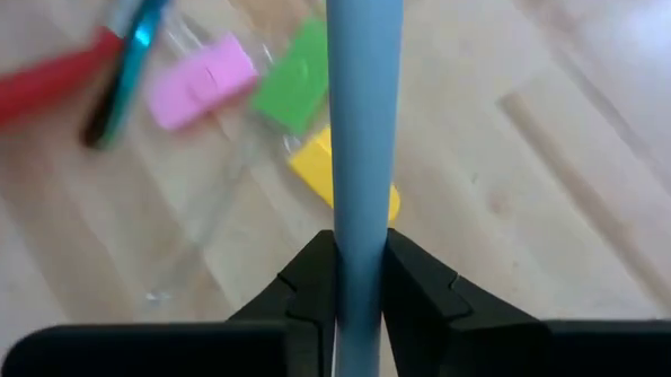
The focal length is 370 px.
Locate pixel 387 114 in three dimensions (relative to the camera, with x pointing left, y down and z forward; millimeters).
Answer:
(-11, -16, 80)

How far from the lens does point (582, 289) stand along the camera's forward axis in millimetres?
185

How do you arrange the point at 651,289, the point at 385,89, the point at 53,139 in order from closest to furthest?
1. the point at 385,89
2. the point at 651,289
3. the point at 53,139

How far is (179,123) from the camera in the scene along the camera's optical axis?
200mm

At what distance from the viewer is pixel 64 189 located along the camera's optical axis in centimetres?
20.2

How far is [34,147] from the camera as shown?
20.6cm

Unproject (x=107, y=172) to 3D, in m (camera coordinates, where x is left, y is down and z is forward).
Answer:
(0.128, -0.009, 0.202)

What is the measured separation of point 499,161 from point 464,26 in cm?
7.9

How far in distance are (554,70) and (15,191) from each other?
0.308m

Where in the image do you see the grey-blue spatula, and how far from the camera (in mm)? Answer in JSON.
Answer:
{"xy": [364, 121], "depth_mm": 78}

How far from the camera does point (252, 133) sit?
0.664ft

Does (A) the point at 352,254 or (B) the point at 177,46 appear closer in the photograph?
(A) the point at 352,254

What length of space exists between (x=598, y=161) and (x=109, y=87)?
26.9 centimetres

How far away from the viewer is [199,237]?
0.643ft

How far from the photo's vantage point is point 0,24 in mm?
218

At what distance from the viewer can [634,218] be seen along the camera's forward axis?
7.46 inches

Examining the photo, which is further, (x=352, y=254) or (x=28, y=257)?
(x=28, y=257)
